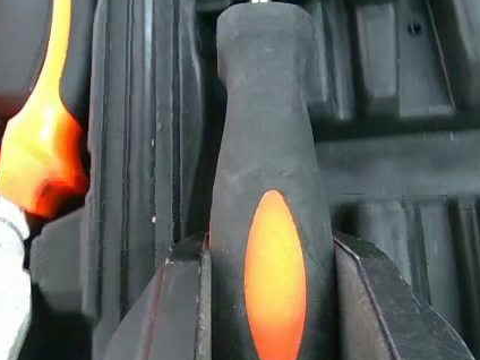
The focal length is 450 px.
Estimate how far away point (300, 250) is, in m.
0.075
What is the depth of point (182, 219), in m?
0.104
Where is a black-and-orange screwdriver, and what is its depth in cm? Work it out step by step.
Pixel: (271, 245)
Endpoints: (213, 204), (325, 202)
Size in pixels = √((325 - 213)² + (204 - 202)²) = 112 px
True size ≈ 2.0 cm
Distance = focal length · true size / size in pixels = 450 · 2.0 / 112 = 8.0 cm
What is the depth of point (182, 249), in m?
0.080
